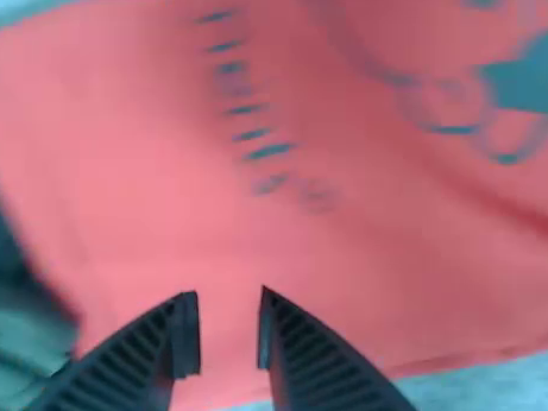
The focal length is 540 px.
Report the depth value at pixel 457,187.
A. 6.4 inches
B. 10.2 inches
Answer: A
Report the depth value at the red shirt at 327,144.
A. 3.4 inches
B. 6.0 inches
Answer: B
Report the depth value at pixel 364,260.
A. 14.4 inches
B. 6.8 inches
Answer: B
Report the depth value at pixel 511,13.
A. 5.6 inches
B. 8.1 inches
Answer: A
